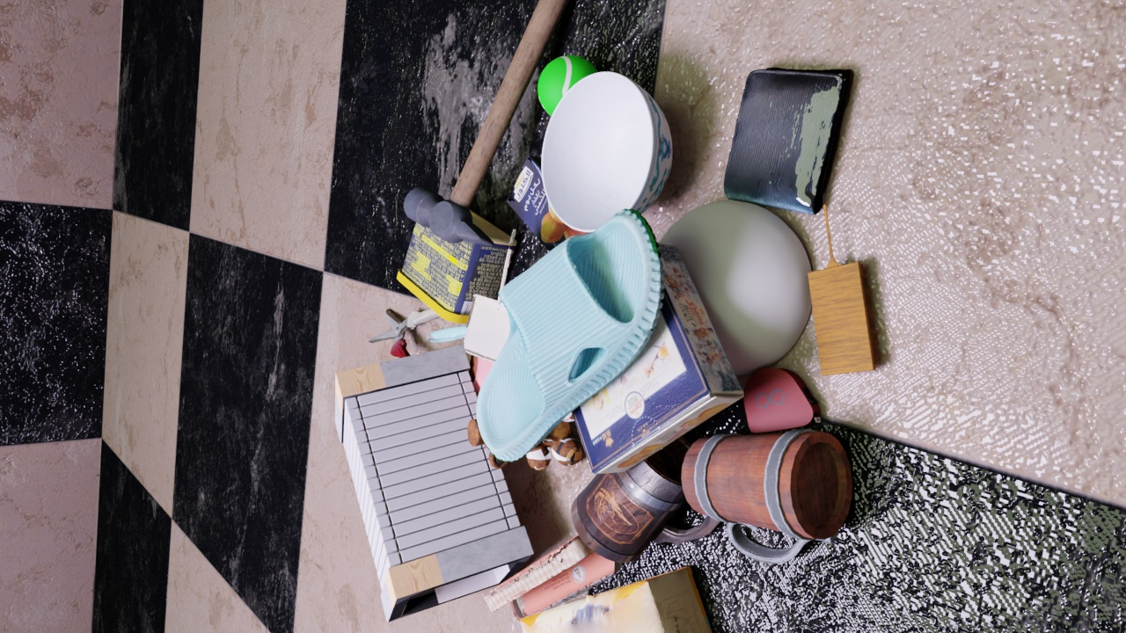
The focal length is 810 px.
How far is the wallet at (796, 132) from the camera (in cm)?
65.5
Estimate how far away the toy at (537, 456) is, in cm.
83.7
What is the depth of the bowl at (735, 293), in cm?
67.4
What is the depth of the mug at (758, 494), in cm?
64.3
